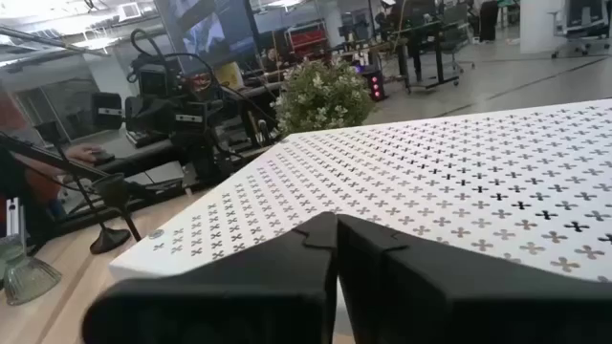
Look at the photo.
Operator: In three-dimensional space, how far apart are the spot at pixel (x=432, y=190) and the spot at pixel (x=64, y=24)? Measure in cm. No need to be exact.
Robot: 431 cm
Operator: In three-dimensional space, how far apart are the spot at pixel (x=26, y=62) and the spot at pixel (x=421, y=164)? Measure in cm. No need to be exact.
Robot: 433 cm
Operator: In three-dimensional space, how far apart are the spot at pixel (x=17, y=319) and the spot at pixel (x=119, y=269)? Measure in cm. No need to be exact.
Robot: 41 cm
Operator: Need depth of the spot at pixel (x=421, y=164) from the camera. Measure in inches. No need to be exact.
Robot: It's 8 in away.
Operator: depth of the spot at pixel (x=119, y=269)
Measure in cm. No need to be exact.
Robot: Looks like 18 cm.
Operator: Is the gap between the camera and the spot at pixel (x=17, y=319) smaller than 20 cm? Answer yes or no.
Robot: no
